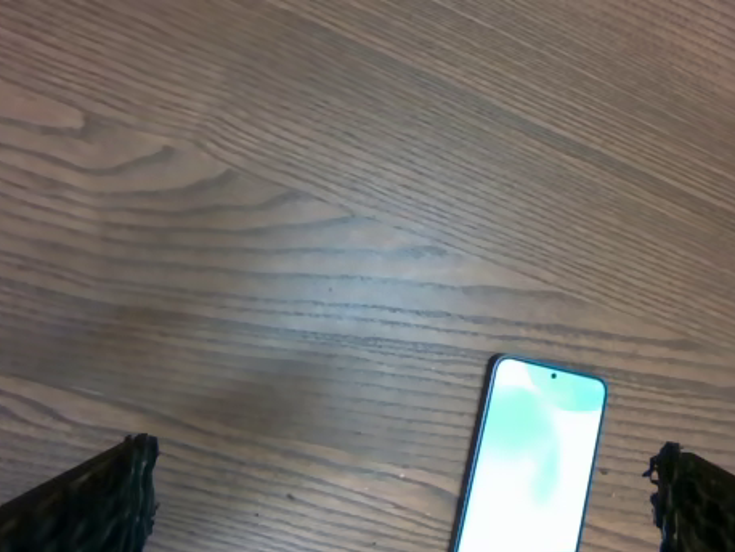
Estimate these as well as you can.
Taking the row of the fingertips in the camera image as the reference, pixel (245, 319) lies above it.
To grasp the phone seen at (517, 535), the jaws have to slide right.
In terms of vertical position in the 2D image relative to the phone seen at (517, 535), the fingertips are further up.
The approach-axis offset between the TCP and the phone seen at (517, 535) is 0.127 metres.
